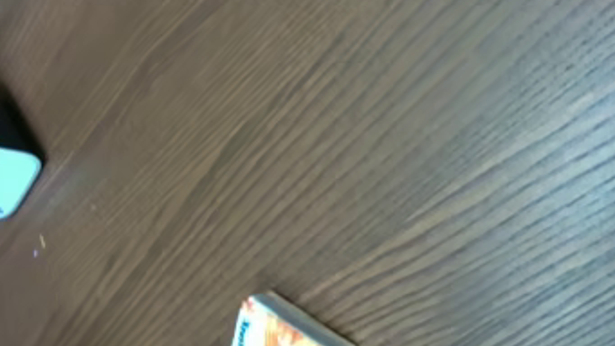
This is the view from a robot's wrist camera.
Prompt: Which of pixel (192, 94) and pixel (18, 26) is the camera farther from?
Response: pixel (18, 26)

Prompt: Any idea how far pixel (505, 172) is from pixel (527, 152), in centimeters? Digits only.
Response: 1.5

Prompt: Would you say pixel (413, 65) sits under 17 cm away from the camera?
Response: No.

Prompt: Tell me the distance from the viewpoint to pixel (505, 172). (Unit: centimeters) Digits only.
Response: 30.1

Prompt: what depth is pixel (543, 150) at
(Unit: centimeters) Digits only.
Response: 29.0

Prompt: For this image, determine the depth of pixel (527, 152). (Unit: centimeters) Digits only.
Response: 29.5

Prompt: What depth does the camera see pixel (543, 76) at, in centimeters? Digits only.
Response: 29.1

